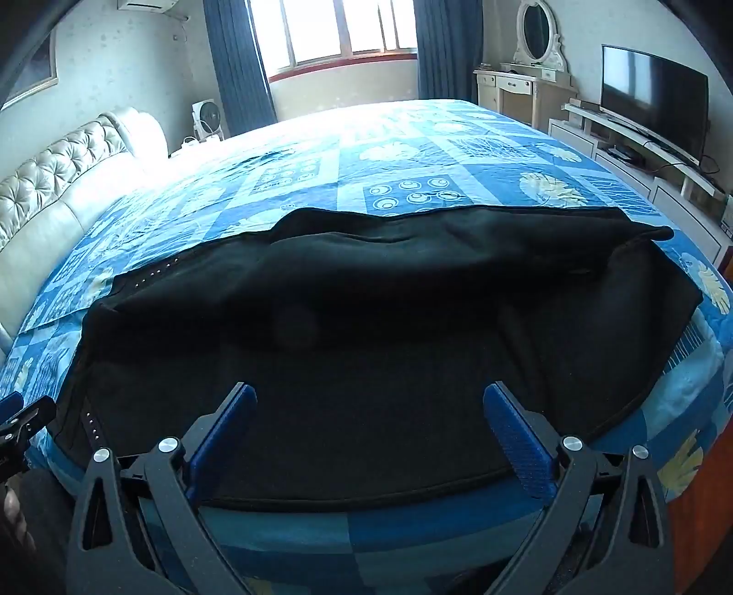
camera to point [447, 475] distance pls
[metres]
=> It's 0.141m away.
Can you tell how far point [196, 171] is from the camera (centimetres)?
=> It's 89.9cm away.
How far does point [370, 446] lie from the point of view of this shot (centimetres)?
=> It's 16.0cm away.
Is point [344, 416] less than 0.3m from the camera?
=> Yes
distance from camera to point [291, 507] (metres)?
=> Roughly 0.134m from the viewpoint.
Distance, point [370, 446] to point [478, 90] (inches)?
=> My estimate is 130.7in.
